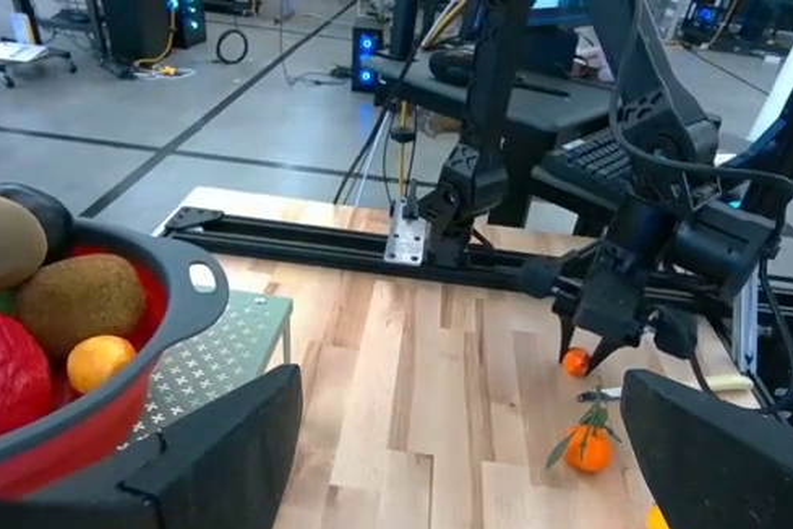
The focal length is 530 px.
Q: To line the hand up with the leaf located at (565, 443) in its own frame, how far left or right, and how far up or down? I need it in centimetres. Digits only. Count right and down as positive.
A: 12.7, 24.0
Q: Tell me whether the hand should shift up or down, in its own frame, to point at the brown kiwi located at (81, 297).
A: down
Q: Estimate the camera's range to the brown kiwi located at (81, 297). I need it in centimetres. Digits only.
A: 26.5
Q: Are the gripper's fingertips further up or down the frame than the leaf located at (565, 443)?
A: up
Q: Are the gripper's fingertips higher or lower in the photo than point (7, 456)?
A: higher
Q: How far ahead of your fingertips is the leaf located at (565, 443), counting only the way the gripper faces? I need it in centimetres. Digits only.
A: 31.6
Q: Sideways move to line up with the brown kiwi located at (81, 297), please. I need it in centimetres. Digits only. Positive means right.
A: -18.1
